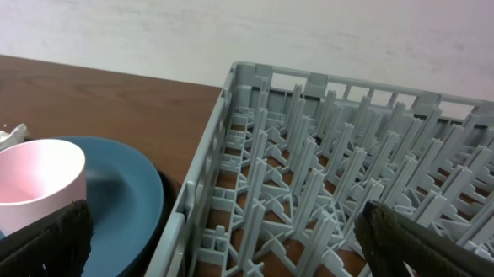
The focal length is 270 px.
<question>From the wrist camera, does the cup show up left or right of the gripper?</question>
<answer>Left for the cup.</answer>
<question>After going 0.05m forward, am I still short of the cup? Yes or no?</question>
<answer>Yes.</answer>
